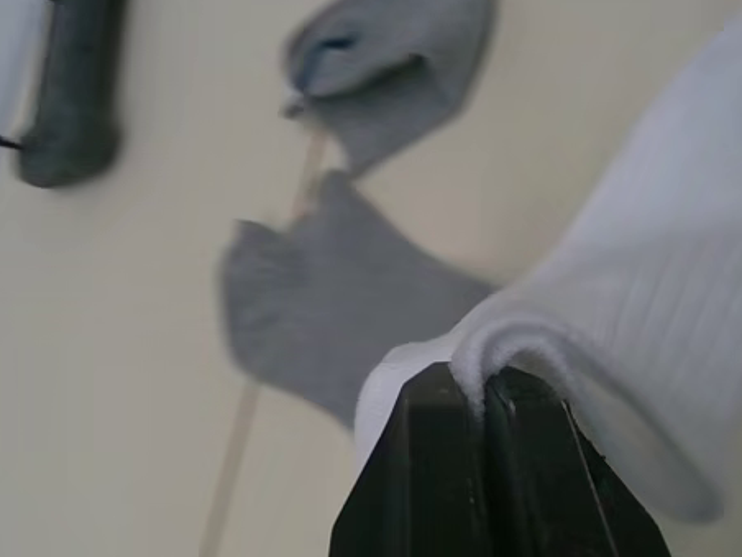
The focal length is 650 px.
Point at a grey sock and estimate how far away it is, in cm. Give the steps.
Location: (327, 294)
Opposite edges: (270, 384), (390, 226)
Apparent size = √((390 - 270)² + (384 - 226)²) = 198 px
Actual size ≈ 9.0 cm
Distance = focal length × actual size / apparent size = 650 × 9.0 / 198 = 29.5 cm
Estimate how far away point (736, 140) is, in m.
0.166
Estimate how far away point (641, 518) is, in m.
0.065
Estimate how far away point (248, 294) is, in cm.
30.6
